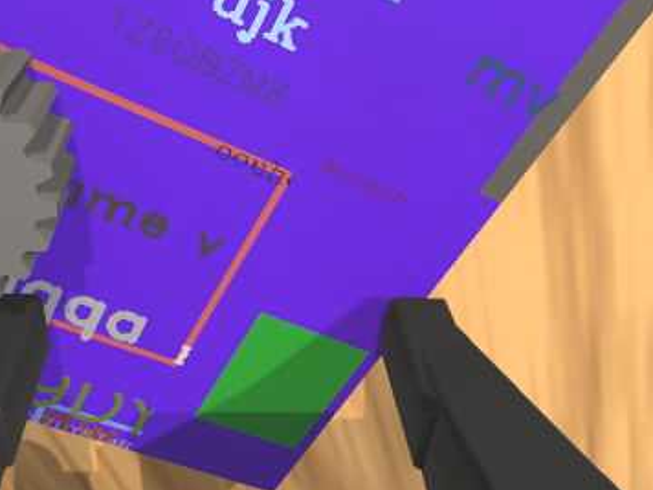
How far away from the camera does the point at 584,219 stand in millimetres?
138

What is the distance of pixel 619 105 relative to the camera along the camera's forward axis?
0.411 ft

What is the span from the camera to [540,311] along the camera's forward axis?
0.149 m

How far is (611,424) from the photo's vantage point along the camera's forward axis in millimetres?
172

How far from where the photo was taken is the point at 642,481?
18.6 cm

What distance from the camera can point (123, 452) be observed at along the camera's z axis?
0.508ft

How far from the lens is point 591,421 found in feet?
0.559

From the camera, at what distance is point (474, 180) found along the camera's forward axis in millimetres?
118

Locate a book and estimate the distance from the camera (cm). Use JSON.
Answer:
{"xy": [235, 55], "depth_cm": 10.0}
